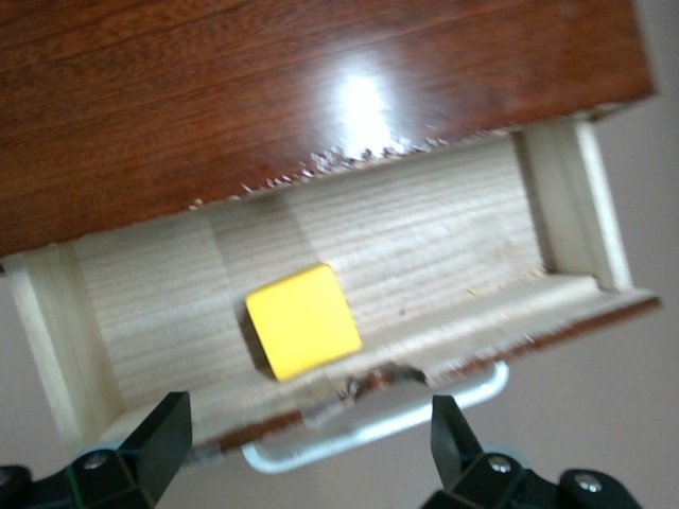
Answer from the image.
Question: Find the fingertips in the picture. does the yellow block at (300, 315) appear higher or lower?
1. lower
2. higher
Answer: 2

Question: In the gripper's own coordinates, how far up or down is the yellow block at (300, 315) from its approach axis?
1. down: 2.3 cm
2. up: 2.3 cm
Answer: 2

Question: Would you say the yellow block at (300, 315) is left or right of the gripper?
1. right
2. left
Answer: 2

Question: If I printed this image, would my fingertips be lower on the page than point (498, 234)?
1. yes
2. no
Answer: 1

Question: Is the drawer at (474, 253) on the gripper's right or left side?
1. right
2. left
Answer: 1

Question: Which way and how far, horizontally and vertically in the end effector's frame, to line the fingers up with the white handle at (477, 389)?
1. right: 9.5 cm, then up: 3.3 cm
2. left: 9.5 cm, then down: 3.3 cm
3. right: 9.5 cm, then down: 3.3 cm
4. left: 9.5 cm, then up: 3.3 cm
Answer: 3

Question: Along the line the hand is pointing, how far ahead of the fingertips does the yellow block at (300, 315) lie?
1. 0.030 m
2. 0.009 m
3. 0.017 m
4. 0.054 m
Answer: 4

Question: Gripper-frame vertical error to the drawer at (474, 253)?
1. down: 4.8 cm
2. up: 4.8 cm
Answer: 2

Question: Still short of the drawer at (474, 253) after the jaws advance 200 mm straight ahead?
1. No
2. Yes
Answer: 1

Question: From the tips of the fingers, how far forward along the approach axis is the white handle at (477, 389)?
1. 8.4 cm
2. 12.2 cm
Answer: 1

